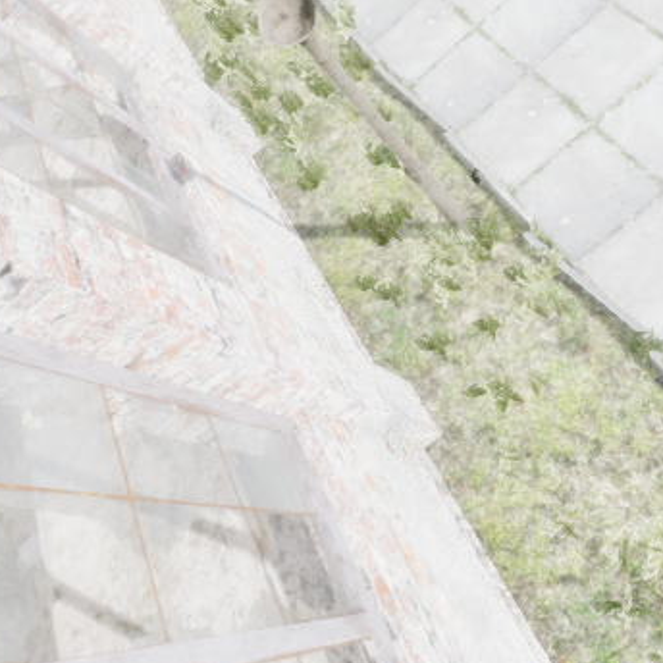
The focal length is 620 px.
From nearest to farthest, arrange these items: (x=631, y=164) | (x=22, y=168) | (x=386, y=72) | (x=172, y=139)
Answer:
(x=631, y=164), (x=172, y=139), (x=386, y=72), (x=22, y=168)

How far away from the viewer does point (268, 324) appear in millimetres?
3878

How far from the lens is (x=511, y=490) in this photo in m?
4.71

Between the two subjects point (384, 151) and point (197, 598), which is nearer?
point (197, 598)

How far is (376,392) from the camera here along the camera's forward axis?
474 centimetres

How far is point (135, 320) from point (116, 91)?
4793 millimetres

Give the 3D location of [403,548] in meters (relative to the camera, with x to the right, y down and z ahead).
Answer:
(0.45, 1.30, 3.81)

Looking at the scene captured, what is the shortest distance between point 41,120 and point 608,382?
8.04m

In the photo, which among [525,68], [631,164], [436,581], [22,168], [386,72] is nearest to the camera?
[436,581]

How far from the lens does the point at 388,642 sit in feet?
10.6

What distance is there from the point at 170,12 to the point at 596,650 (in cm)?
1054

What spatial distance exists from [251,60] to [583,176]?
4.85 meters

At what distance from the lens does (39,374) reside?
2.78 m

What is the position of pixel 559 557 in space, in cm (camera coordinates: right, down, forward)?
(173, 169, 465)

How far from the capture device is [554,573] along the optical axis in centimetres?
465

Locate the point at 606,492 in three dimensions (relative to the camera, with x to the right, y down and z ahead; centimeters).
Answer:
(208, 120, 460)

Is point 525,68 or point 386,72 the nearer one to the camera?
point 525,68

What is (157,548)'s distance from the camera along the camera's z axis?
206 inches

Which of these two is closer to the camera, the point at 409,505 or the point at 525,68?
the point at 409,505

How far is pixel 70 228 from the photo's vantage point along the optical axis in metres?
2.76

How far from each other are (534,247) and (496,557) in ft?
8.56

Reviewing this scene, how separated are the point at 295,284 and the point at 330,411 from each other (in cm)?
180

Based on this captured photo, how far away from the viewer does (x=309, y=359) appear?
13.3ft
